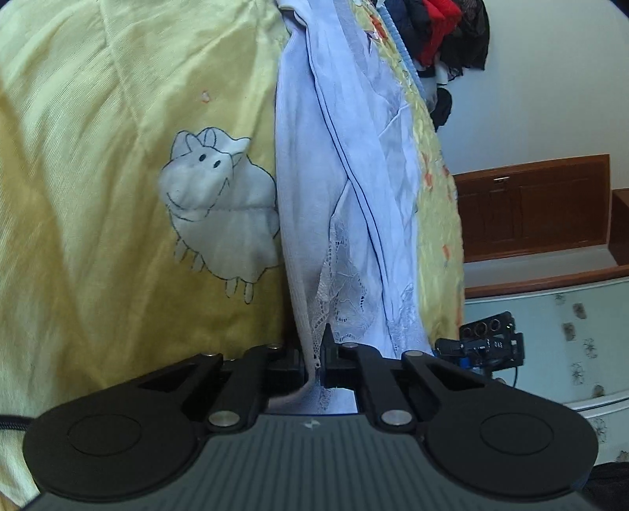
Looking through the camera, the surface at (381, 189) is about 0.27m away.
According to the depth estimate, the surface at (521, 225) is 2.18m from the camera.
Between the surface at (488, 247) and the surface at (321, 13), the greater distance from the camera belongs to the surface at (488, 247).
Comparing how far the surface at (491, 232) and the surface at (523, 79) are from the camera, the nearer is the surface at (523, 79).
